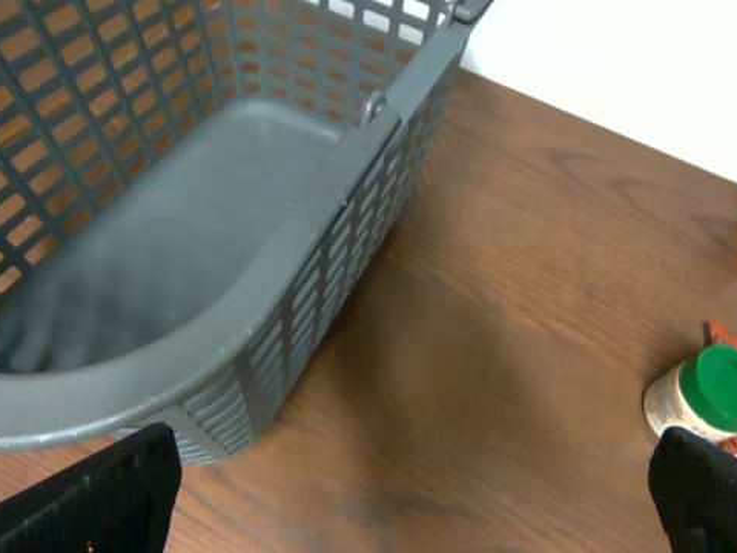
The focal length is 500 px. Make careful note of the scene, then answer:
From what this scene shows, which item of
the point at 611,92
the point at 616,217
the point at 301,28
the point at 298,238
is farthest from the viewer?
the point at 611,92

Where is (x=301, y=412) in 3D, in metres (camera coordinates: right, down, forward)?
(-0.054, 0.111, 0.415)

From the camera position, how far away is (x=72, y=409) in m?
0.136

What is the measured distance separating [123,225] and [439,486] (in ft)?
1.172

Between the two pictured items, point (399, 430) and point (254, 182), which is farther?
point (254, 182)

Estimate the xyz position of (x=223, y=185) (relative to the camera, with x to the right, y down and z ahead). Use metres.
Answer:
(-0.142, -0.090, 0.505)

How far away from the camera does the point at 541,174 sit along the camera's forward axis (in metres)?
0.588

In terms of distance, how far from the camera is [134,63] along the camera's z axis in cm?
43.0

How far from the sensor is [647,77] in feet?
1.896

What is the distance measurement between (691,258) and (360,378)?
40.2 centimetres

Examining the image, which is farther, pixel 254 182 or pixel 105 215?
pixel 254 182

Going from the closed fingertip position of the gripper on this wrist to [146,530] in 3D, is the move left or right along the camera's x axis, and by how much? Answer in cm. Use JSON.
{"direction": "left", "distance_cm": 4.7}

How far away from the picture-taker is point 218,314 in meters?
0.155

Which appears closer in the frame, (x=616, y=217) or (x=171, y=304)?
(x=171, y=304)

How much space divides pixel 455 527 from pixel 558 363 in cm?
17.6

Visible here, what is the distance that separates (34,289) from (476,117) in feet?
1.666

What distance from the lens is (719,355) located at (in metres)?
0.375

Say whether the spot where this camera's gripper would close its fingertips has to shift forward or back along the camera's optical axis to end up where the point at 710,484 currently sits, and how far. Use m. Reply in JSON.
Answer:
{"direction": "back", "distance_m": 0.022}

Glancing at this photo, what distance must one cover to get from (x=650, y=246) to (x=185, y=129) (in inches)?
20.34

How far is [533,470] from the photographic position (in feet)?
1.308

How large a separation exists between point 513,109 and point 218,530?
0.580 m

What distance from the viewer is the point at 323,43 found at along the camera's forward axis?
0.470m

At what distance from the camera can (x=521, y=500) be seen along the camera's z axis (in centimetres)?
38.6

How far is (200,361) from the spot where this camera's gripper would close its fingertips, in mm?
76

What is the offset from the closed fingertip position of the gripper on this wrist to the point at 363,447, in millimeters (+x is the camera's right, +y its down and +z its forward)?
(-11, 104, 307)

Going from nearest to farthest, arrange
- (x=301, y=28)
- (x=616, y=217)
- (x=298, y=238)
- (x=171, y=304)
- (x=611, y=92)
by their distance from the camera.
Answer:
(x=298, y=238) → (x=171, y=304) → (x=301, y=28) → (x=616, y=217) → (x=611, y=92)

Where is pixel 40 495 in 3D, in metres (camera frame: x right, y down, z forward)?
(-0.044, 0.030, 0.071)
